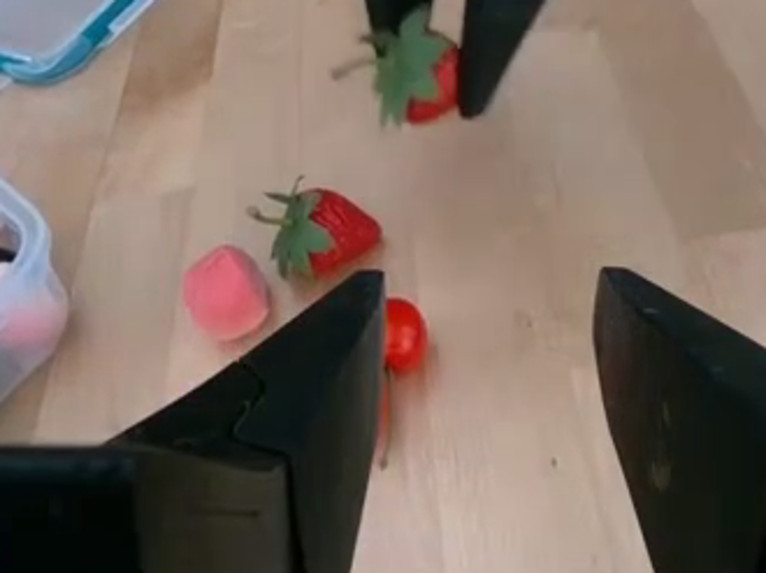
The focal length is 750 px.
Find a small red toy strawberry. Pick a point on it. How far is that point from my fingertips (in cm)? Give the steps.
Where the fingertips would meet: at (496, 308), depth ≈ 11.0 cm
Small red toy strawberry: at (416, 61), depth ≈ 24.7 cm
Ahead = object depth - fingertip depth = 24.7 - 11.0 = 13.7 cm
Right of the fingertips ≈ -1.4 cm
Down from the fingertips ≈ -5.7 cm
Distance = √(ahead² + right² + down²) = √(13.7² + (-1.4)² + (-5.7)²) = 14.9 cm
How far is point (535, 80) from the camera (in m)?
0.331
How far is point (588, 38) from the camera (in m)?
0.344
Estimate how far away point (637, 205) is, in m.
0.279
